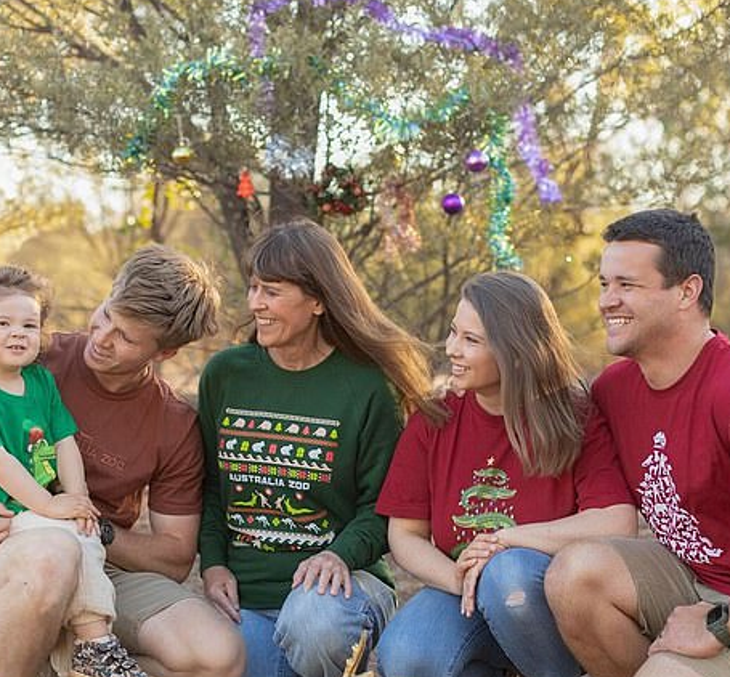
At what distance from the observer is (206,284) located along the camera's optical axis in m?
3.65

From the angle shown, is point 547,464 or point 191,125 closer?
point 547,464

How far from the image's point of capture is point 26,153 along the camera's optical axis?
6879mm

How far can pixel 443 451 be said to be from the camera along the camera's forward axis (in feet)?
11.4

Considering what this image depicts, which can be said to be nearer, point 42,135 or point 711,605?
point 711,605

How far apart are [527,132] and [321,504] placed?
10.7 ft

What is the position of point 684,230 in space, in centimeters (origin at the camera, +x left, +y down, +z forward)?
(-71, -24, 320)

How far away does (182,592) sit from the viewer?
3.55 meters

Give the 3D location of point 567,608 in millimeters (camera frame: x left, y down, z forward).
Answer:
(-436, 583, 3081)

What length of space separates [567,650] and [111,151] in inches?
152

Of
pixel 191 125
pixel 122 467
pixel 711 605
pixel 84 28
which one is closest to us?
pixel 711 605

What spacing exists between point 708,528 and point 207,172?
3.78 meters

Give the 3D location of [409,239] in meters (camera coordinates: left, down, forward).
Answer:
(-0.21, -0.47, 6.81)

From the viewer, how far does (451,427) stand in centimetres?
350

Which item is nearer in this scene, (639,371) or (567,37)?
(639,371)

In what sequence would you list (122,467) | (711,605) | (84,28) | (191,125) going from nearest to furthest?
(711,605) < (122,467) < (191,125) < (84,28)

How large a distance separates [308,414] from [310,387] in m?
0.08

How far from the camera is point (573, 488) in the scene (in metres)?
3.36

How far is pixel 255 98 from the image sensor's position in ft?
19.6

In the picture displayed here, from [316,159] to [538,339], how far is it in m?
3.14

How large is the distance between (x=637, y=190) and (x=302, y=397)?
4.18 meters

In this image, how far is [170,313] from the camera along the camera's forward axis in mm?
3529

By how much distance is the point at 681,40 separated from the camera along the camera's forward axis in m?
6.82
